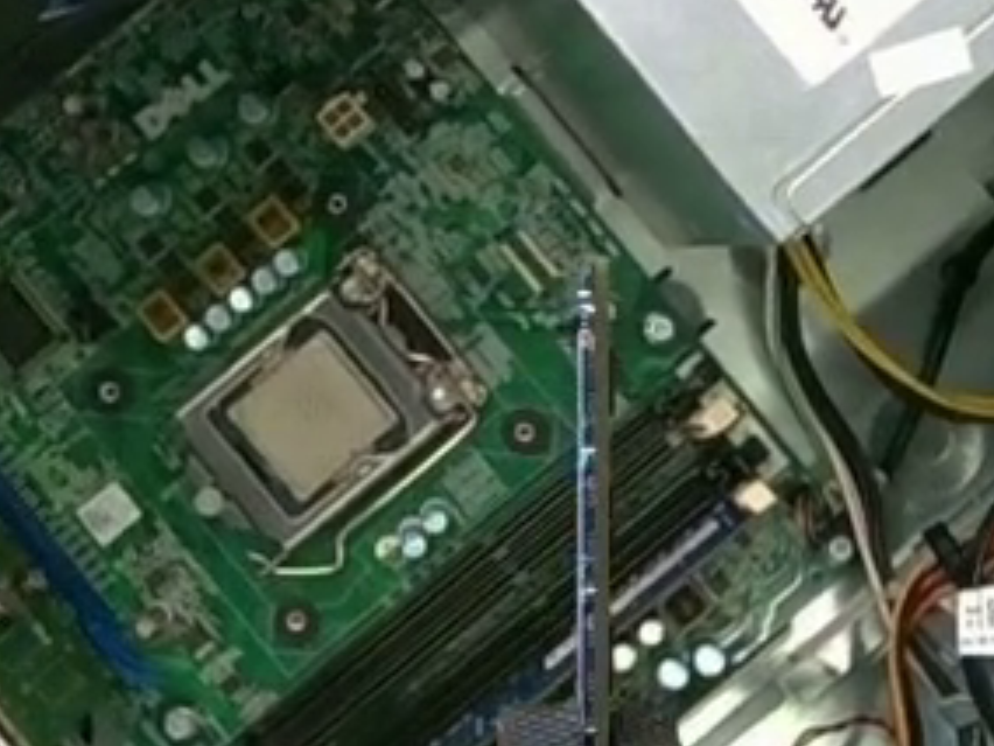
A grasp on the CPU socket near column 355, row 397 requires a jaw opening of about 65 millimeters.
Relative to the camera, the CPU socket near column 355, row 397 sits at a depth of 347 millimeters.
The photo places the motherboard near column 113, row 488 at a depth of 350 millimeters.
